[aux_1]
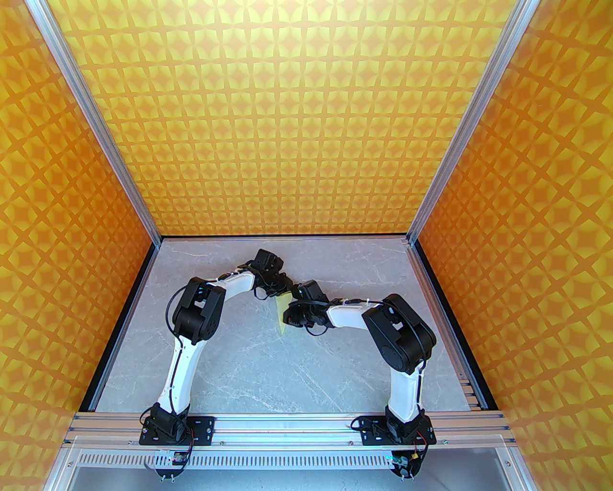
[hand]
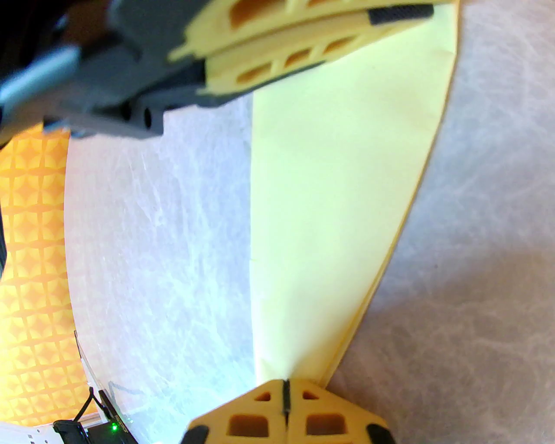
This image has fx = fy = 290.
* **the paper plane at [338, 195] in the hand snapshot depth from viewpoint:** 76 mm
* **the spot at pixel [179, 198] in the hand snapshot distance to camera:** 127 mm
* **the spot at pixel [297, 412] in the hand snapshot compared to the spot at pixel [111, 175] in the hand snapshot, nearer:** the spot at pixel [297, 412] in the hand snapshot
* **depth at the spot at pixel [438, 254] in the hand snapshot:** 60 mm
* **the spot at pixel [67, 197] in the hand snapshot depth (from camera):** 379 mm
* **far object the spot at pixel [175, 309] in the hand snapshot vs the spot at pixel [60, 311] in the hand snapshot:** the spot at pixel [60, 311] in the hand snapshot
